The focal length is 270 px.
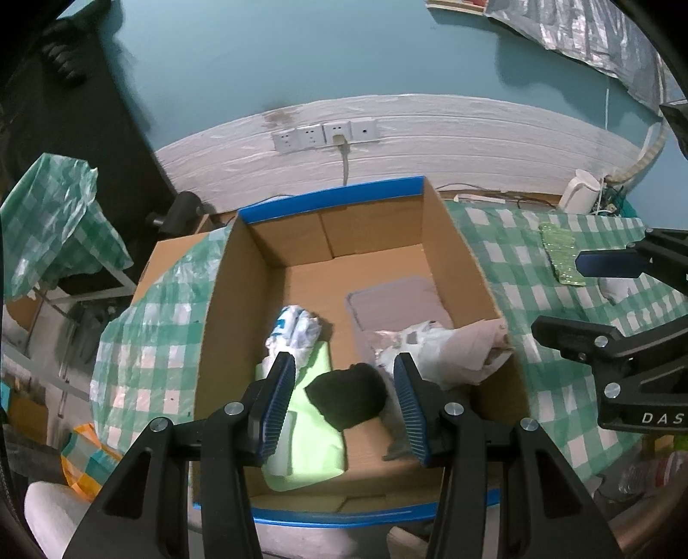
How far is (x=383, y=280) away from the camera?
333 millimetres

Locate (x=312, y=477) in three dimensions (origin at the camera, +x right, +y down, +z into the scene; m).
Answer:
(-0.028, 0.180, 0.206)

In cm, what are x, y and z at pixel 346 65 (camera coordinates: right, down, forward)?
(1.3, -62.9, 54.1)

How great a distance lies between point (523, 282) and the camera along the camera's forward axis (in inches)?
11.32

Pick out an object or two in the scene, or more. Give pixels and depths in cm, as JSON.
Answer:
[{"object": "light green cloth", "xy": [310, 442], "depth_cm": 22.4}, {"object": "crumpled beige cloth", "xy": [469, 347], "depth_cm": 15.6}, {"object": "grey mat", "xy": [394, 305], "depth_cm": 28.0}, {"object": "open cardboard box", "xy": [330, 195], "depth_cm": 28.2}]

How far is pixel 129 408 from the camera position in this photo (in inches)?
10.58

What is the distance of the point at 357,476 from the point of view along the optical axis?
204mm

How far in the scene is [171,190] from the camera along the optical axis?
0.87 metres

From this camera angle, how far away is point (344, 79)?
1.902ft

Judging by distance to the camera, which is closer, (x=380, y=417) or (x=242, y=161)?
(x=380, y=417)

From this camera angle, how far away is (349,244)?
0.34m

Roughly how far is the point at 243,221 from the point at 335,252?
0.13m

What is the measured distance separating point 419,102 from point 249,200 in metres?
0.73

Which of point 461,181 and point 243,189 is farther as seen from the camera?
point 243,189

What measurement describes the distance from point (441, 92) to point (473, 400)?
805 mm

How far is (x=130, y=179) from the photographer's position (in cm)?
63.8

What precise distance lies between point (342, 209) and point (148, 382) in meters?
0.37

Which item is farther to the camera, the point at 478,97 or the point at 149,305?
the point at 478,97
